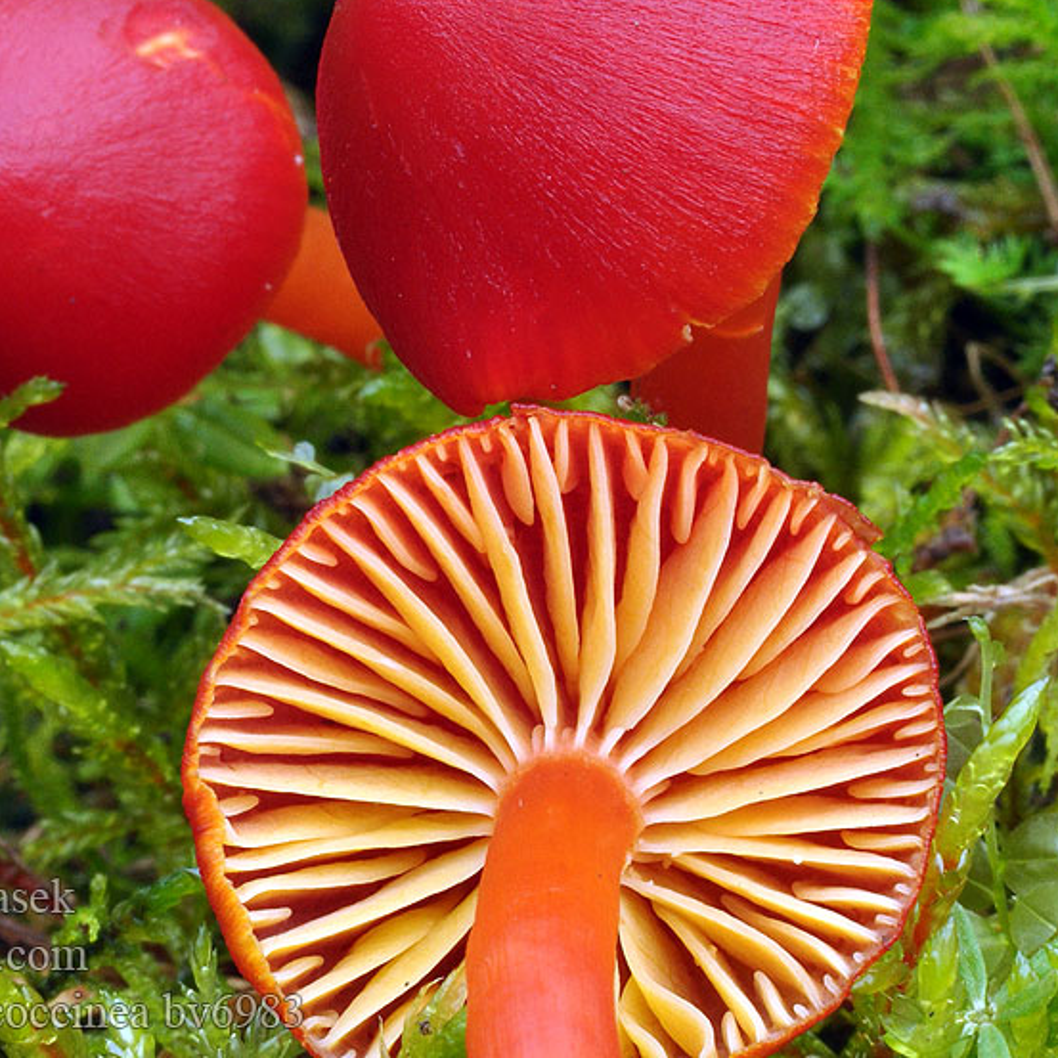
the orange mushroom stem located at (550, 915) width estimate	6 mm
3D distance between the scarlet mushroom cap located at (87, 186) and the orange mushroom stem located at (550, 915)	41 mm
the orange mushroom stem located at (550, 915) range from camera	89 mm
estimated depth of the scarlet mushroom cap located at (87, 186)	102 mm
